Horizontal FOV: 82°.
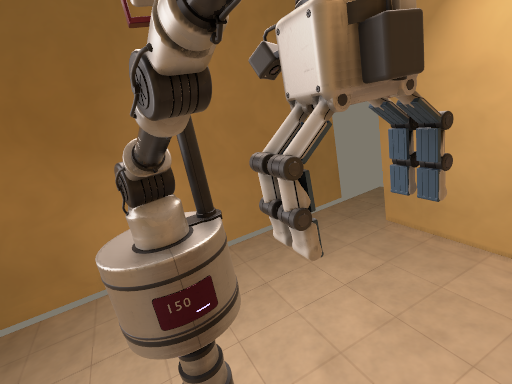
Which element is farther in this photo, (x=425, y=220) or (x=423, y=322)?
(x=425, y=220)

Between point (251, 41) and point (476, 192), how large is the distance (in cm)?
250.0

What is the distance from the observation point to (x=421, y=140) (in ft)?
0.802

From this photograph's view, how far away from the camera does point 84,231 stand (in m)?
2.721

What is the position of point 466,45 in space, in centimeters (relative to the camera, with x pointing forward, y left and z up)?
(201.9, -144.2, 100.4)

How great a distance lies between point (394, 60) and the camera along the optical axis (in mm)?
166

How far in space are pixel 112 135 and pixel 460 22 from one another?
285.9 cm

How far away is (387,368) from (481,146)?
1667mm

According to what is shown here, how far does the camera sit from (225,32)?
9.746 ft

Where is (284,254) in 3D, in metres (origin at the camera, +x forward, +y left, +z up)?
(2.864, -0.277, -0.608)

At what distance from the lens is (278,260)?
9.117 ft

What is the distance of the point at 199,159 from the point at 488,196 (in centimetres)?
231.7

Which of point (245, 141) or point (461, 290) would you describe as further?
point (245, 141)

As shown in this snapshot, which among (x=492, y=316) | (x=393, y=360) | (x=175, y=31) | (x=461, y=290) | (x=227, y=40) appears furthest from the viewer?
(x=227, y=40)

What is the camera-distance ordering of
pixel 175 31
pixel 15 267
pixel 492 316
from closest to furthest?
1. pixel 175 31
2. pixel 492 316
3. pixel 15 267

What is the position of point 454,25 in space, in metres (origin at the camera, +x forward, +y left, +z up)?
(2.047, -1.379, 1.157)

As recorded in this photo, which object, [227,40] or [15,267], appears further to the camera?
[227,40]

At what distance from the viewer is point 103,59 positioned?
8.382 feet

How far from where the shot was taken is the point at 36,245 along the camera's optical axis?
2.574 metres

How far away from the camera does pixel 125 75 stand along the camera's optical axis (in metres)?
2.649

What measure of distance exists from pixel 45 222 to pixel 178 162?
4.150 ft

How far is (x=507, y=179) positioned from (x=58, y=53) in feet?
11.597

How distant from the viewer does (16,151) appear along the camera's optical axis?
2.401 m
